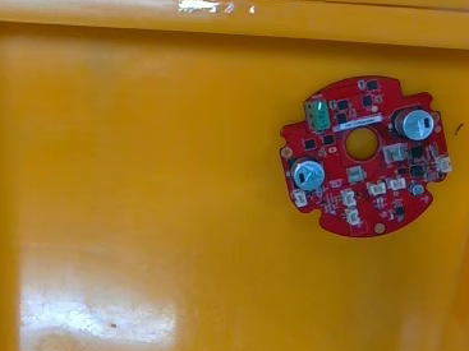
- Find the true width of the red circuit board at (362, 155).
- 9.1 cm.
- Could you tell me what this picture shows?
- A roughly round electronics board with small parts mounted on it rests on a shiny yellow-orange surface.
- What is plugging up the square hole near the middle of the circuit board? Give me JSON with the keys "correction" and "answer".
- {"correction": "the hole is round, not square", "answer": "nothing is plugging it; the yellow-orange surface shows through"}
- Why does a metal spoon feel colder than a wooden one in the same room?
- Metal conducts heat away from your hand faster than wood does.
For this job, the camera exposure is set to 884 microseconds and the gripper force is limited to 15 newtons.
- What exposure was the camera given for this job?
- 884 microseconds
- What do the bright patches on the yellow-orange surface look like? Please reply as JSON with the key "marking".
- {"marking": "whitish, glossy reflections of light"}
